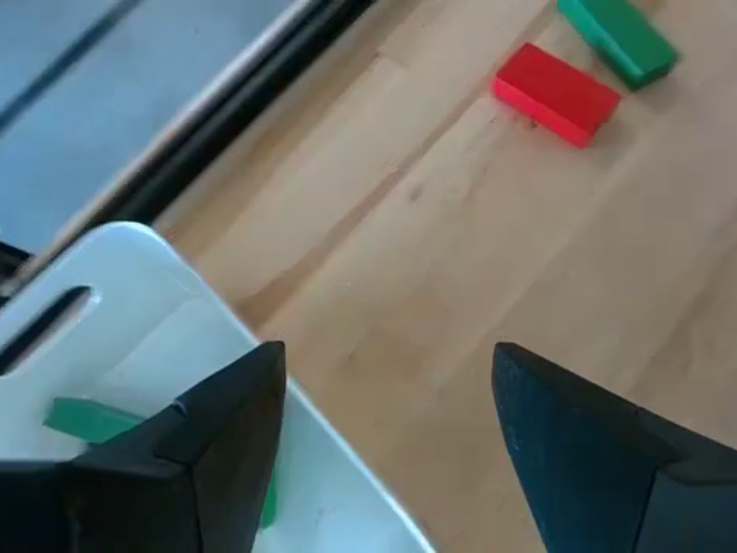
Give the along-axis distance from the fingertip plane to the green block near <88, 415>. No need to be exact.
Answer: roughly 0.10 meters
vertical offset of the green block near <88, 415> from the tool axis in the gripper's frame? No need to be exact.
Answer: down 0.09 meters
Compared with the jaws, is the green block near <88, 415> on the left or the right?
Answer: left
